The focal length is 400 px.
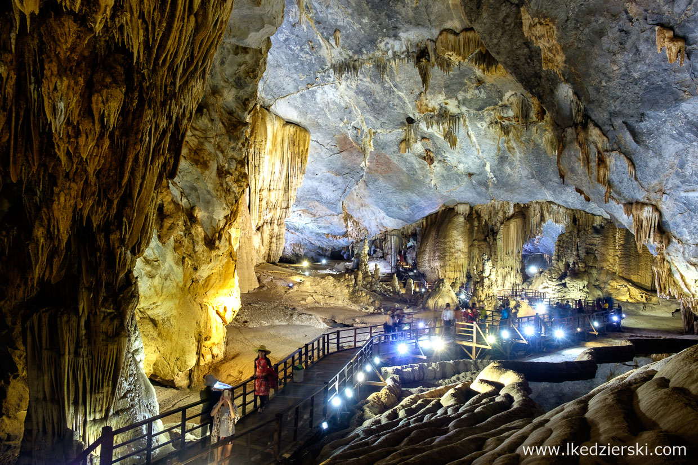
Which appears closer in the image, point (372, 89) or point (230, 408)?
point (230, 408)

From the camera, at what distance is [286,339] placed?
560 inches

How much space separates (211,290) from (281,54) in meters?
7.43

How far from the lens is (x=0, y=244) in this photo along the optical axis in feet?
16.4

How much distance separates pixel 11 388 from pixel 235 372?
228 inches

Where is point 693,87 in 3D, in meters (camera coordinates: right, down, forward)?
(7.35, -3.10, 8.52)

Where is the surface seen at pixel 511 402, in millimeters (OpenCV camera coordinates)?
(2932, 3069, 7203)

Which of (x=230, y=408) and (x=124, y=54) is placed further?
(x=230, y=408)

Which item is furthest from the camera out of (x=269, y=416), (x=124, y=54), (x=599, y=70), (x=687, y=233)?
(x=687, y=233)

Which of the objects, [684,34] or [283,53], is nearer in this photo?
[684,34]

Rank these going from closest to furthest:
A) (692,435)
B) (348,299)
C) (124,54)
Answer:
(692,435)
(124,54)
(348,299)

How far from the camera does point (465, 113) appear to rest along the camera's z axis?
1449cm

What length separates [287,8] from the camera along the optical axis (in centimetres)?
1045

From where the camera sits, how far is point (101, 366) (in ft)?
18.6

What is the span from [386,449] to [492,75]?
10.8m

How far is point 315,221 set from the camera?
2580 centimetres

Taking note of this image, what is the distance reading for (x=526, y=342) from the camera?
1329cm

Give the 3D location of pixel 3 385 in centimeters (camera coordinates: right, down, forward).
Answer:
(-522, 231, 602)

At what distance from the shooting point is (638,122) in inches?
385

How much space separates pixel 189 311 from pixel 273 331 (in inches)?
180

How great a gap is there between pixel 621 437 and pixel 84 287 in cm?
626

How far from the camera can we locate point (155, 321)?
33.9 ft

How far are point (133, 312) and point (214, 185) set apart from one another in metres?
4.46
